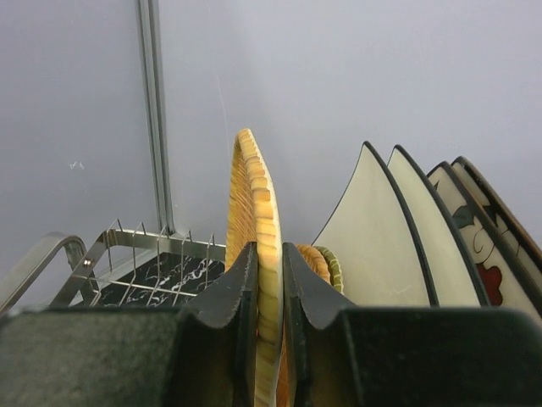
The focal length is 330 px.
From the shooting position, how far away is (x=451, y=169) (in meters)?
0.283

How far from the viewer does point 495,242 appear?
0.696 feet

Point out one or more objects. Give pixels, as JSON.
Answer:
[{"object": "wicker plate", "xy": [254, 211]}]

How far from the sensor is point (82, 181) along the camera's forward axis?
694mm

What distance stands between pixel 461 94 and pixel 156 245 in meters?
0.410

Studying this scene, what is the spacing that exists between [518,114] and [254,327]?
0.404 meters

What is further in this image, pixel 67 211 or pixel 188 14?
pixel 67 211

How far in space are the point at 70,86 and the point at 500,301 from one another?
696 mm

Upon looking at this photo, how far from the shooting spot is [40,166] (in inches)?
24.11

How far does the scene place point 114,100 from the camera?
0.668 m

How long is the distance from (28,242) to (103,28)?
1.454 feet

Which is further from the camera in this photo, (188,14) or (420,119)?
(188,14)

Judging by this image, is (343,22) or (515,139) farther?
(343,22)

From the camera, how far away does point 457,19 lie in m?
0.357

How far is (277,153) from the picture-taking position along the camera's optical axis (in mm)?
589

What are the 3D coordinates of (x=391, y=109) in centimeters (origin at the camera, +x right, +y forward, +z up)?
(15.6, 43.9, 12.9)

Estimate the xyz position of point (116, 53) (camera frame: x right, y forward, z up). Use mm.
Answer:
(-302, 628, 293)

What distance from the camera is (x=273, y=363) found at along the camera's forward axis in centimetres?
11.0
